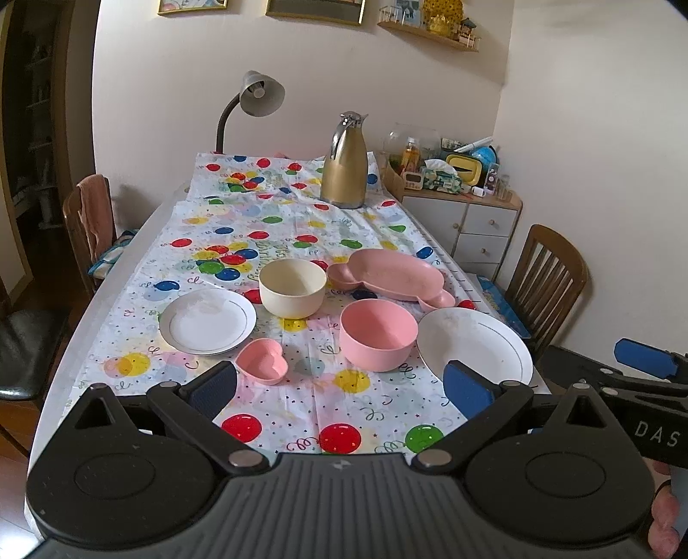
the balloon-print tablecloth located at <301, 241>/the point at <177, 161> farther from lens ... The point at <177, 161>
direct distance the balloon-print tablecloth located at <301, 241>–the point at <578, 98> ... 119.1 centimeters
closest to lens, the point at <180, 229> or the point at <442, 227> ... The point at <180, 229>
